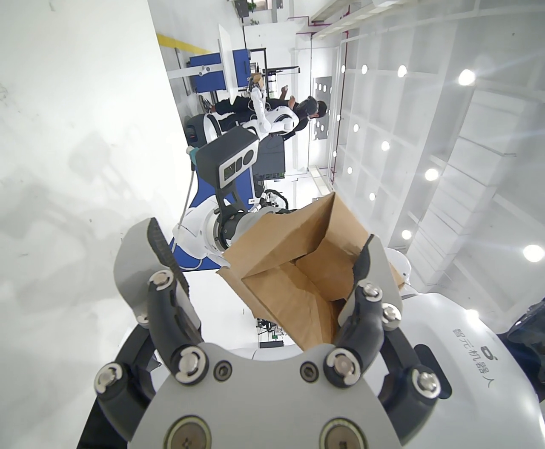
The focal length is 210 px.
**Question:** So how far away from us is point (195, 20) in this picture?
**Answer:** 110.4 inches

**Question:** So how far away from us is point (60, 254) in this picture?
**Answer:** 7.6 inches

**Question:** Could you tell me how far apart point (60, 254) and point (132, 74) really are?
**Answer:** 12.7 inches

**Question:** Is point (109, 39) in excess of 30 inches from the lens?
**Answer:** no

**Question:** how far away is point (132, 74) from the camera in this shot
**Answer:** 13.0 inches

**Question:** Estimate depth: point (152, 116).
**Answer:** 15.2 inches

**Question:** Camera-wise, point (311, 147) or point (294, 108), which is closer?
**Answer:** point (294, 108)

